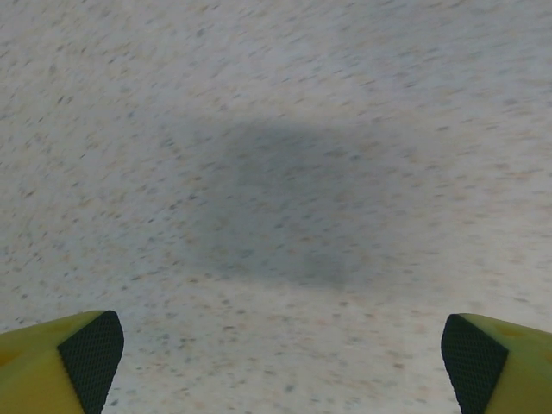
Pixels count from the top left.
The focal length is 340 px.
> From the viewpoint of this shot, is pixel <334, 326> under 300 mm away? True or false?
true
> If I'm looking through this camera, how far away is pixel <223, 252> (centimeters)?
18.6 cm
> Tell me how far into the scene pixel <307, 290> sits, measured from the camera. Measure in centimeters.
17.6 cm
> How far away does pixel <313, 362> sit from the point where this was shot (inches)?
6.6 in
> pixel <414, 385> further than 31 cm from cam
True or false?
false
